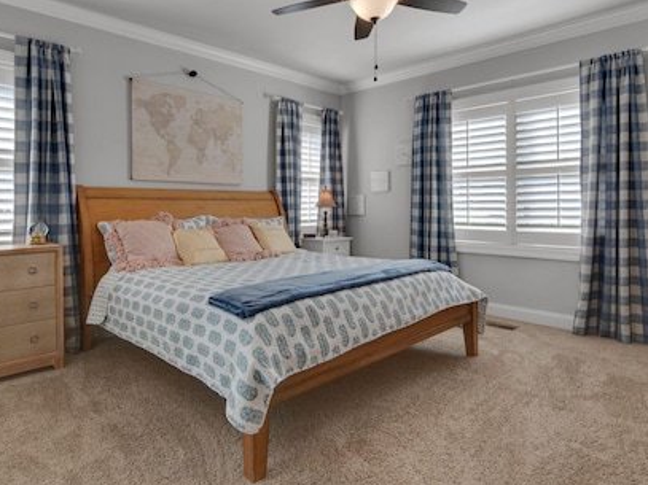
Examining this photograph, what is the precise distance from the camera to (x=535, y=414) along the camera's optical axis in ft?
8.13

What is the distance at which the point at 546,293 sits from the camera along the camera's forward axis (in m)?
4.19

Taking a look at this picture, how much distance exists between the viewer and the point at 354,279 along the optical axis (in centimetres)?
263

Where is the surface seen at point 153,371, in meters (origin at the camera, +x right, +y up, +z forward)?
(-1.13, -0.84, 3.09)

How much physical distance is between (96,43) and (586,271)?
442 cm

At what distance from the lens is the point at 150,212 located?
393 cm

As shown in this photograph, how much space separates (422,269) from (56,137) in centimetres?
284

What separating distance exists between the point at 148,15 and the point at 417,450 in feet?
11.8

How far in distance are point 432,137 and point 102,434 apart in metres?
3.86

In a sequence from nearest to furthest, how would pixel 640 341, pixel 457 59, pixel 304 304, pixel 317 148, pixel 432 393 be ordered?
pixel 304 304, pixel 432 393, pixel 640 341, pixel 457 59, pixel 317 148

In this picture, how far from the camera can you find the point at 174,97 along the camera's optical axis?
4.07 meters

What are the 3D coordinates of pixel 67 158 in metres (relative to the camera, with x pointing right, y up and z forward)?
(-1.94, 0.64, 3.38)

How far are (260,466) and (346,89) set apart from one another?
4.70 meters

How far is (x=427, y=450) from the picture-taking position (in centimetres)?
213

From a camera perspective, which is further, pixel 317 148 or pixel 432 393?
pixel 317 148

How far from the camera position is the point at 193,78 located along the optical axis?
4239 millimetres

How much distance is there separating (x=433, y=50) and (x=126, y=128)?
2975 mm

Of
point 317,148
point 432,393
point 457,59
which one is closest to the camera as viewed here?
point 432,393

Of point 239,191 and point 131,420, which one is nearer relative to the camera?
point 131,420

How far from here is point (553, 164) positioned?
4.03 meters

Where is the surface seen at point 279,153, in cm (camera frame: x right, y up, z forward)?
(-49, 99, 491)

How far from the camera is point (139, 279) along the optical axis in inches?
116
